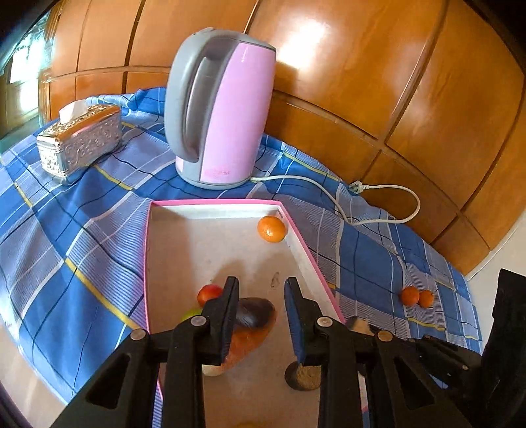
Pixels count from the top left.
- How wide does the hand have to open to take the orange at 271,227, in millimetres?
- 39 millimetres
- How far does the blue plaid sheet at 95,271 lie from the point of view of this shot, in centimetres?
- 16.0 centimetres
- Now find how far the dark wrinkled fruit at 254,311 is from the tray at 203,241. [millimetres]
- 116 millimetres
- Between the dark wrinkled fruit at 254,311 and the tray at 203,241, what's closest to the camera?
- the dark wrinkled fruit
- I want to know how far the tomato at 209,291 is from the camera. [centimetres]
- 17.4 centimetres
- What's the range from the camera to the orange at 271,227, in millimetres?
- 258 millimetres
